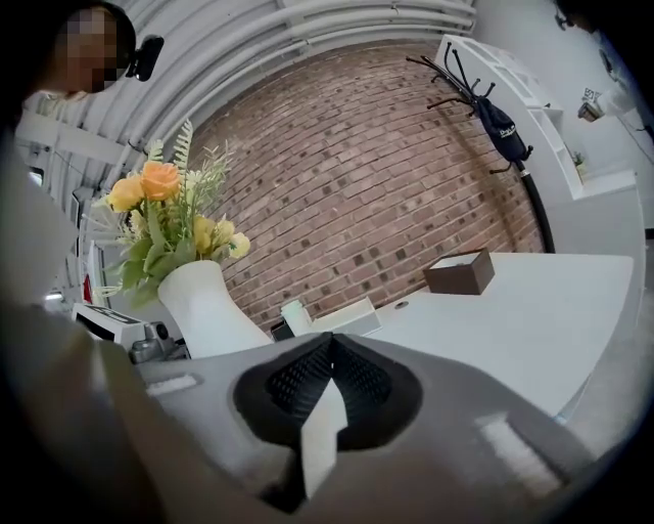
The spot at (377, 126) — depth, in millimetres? 651
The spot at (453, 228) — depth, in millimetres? 616
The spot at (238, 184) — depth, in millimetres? 789
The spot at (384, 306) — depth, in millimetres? 657
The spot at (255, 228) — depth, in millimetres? 776
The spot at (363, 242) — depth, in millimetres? 691
